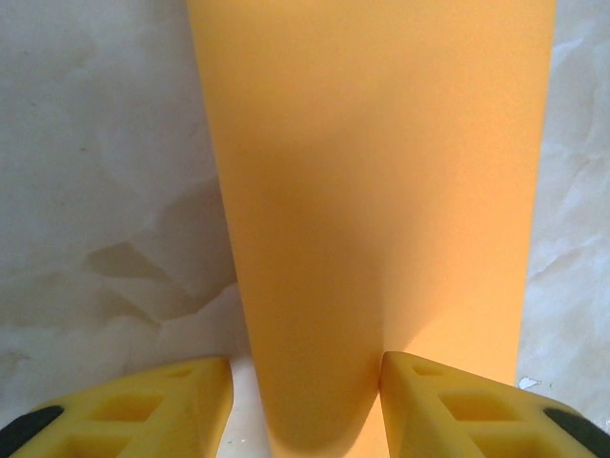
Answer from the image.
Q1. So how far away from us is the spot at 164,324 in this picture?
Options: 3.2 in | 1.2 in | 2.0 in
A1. 3.2 in

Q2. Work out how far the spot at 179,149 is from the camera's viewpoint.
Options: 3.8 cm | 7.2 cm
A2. 7.2 cm

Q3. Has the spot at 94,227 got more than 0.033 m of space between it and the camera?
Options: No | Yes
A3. Yes

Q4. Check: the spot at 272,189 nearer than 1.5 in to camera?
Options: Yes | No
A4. No

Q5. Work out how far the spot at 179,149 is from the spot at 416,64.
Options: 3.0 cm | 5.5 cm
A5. 5.5 cm

